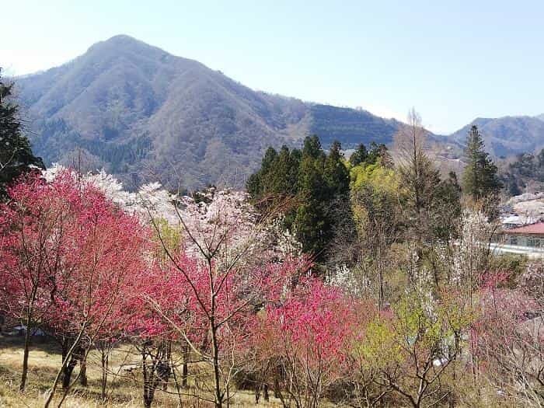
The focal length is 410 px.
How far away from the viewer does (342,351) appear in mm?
8680

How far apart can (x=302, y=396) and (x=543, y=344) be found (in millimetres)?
6300

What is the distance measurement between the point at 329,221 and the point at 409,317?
1421 centimetres

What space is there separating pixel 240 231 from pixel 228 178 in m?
8.80

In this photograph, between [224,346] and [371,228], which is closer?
[224,346]

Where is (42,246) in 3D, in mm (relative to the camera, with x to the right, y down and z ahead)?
(-3873, 721, 6906)

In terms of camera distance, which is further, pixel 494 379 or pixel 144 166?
pixel 494 379

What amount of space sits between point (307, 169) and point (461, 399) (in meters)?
16.6

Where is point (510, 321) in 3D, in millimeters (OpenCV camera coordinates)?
(6238, 3063, 10688)

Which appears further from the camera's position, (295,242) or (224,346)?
(295,242)

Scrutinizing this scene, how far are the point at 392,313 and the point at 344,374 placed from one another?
7.00 ft

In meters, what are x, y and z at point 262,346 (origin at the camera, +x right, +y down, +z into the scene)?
(-0.22, 3.15, 9.08)

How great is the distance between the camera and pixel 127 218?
10.8 metres

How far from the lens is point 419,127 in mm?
21266

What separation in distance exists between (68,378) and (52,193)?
4406mm

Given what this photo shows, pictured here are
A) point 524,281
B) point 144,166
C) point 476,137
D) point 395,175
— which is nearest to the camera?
point 144,166

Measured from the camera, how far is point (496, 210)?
24.8 m

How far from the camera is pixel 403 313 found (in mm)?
10062

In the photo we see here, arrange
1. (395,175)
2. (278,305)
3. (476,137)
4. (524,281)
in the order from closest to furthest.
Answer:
(278,305), (524,281), (395,175), (476,137)

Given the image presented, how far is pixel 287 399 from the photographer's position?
11.8 metres

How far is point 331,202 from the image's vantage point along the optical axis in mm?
24891

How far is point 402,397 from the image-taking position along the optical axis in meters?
12.8

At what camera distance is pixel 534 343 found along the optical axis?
9594 millimetres
